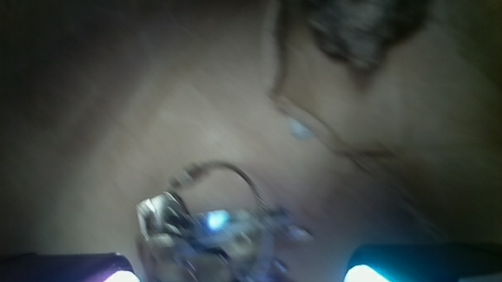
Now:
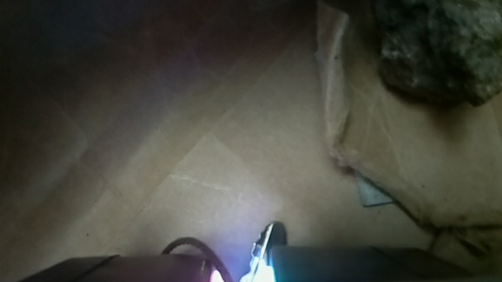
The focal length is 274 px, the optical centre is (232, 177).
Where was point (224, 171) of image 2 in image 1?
[197, 110]
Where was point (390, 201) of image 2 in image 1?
[310, 133]
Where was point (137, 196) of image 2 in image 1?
[137, 129]
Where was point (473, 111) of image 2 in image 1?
[382, 67]
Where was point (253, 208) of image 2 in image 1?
[217, 136]
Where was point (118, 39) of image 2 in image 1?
[111, 9]
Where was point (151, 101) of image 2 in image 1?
[141, 56]
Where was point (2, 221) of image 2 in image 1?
[43, 150]
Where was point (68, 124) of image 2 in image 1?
[81, 78]
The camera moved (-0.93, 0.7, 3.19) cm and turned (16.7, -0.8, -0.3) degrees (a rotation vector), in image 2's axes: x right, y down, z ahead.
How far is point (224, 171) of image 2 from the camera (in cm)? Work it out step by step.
Same point in image 1: (197, 110)
Lens distortion: small
Without the rotation = (197, 110) rotated by (-16.7, 0.8, 0.3) degrees = (202, 191)
Disparity in x = 202 − 224 = -22 px
Pixels from centre = 202 − 232 = -30 px
Depth = (focal length × move right − pixels from centre × move ahead) / disparity = (274 × (-0.93) − (-30) × 3.19) / (-22) = (-254.82 − (-95.7)) / (-22) = -159.12 / (-22) = 7.2 cm
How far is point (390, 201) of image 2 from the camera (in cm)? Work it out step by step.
Same point in image 1: (310, 133)
Lens distortion: small
Without the rotation = (310, 133) rotated by (-16.7, 0.8, 0.3) degrees = (314, 214)
Disparity in x = 314 − 390 = -76 px
Pixels from centre = 314 − 232 = 82 px
Depth = (focal length × move right − pixels from centre × move ahead) / disparity = (274 × (-0.93) − 82 × 3.19) / (-76) = (-254.82 − 261.58) / (-76) = -516.4 / (-76) = 6.8 cm
